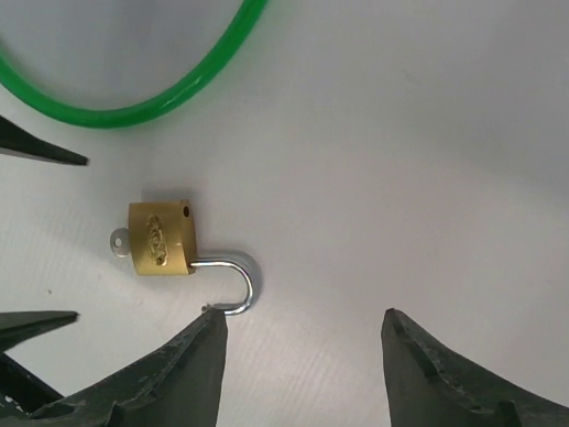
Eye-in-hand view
Checking: how far is the rectangular brass padlock at pixel <161, 226> from my camera right now, in m? Roughly is fine. Answer: approx. 0.30 m
Not the length, the width: how wide is the rectangular brass padlock at pixel <161, 226>, in m? Roughly is fine. Answer: approx. 0.04 m
